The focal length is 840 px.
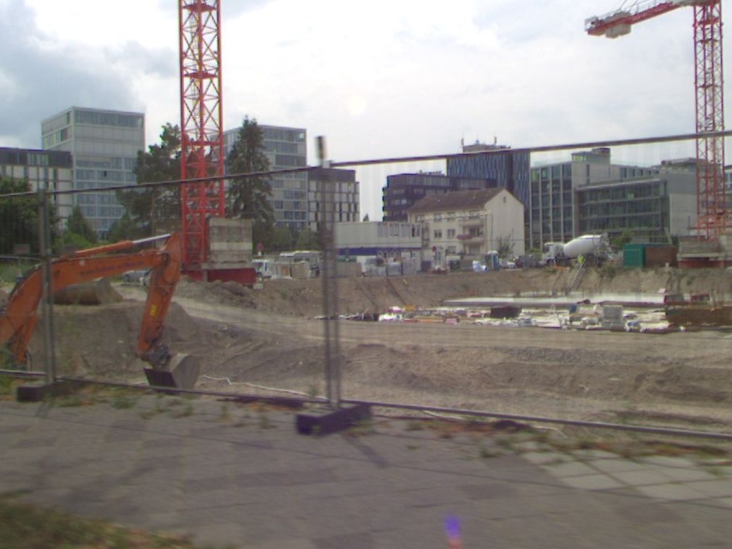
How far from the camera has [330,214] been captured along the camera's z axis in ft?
21.8

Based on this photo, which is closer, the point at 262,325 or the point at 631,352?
the point at 631,352

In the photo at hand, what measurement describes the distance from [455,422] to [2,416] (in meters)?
16.9

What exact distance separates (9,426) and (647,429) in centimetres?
1941

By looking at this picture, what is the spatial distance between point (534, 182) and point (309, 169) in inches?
74.2

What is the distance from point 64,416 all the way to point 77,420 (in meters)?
0.30

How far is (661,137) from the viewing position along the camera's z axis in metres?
5.16

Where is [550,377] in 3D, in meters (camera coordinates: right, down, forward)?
(6.15, 3.29, 27.85)

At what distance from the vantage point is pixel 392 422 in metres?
23.3

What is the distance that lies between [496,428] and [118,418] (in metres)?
16.1

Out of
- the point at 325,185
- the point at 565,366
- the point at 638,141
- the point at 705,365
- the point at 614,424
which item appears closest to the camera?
the point at 638,141

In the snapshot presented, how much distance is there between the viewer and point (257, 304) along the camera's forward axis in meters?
49.0

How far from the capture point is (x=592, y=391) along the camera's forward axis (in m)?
26.6

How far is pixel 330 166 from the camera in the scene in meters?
6.54

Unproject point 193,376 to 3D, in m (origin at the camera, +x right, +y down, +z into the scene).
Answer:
(-5.75, 3.27, 28.34)

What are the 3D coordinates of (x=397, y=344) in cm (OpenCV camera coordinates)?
(133, 273, 3402)

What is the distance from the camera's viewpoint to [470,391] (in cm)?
2736

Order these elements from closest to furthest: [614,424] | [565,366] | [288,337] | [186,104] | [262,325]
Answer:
[614,424]
[565,366]
[288,337]
[262,325]
[186,104]

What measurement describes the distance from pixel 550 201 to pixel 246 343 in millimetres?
31432

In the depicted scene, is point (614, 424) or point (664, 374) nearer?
point (614, 424)

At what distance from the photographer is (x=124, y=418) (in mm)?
7224

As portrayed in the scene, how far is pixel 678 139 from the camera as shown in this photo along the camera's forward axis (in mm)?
5075

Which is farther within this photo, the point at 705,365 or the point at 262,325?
the point at 262,325
